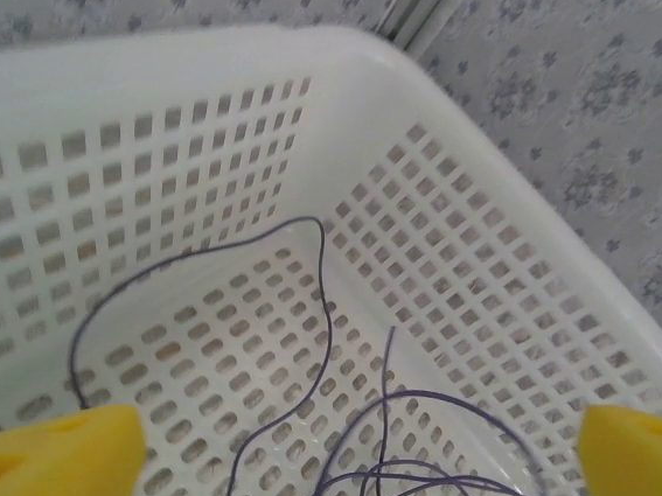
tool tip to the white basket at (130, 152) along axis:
6.5 cm
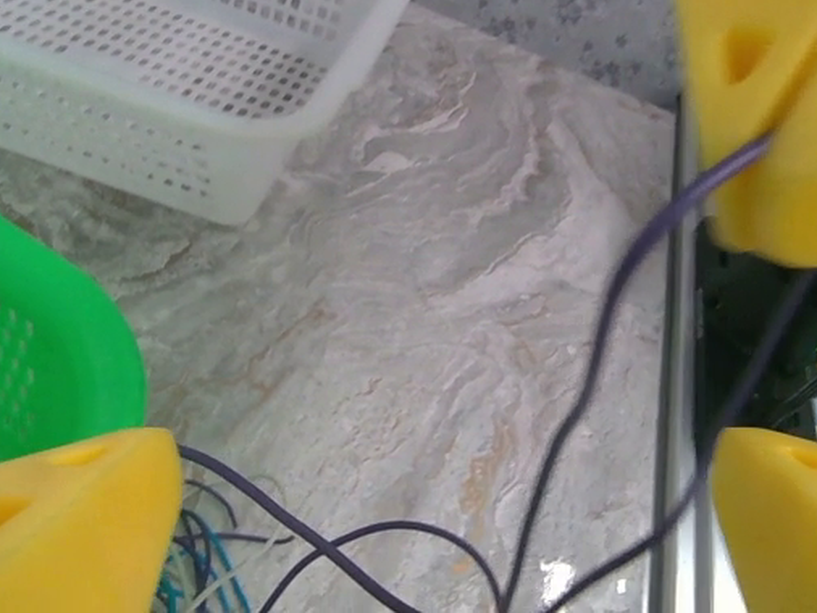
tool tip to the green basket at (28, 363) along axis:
9.7 cm
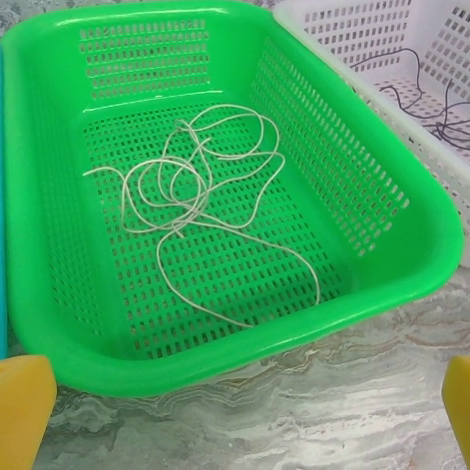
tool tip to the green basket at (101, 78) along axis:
37.2 cm
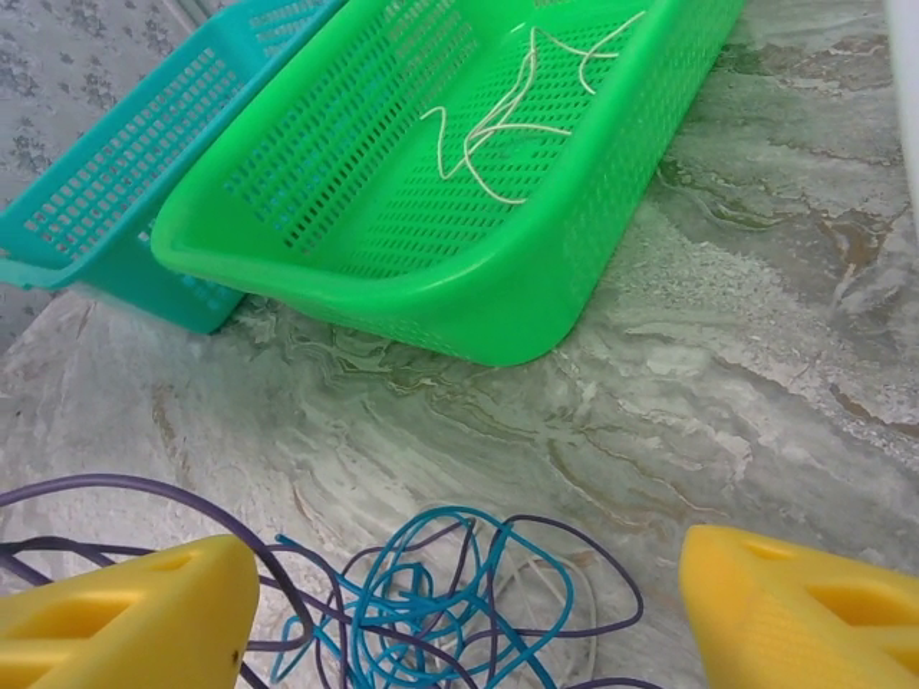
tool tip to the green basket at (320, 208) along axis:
31.5 cm
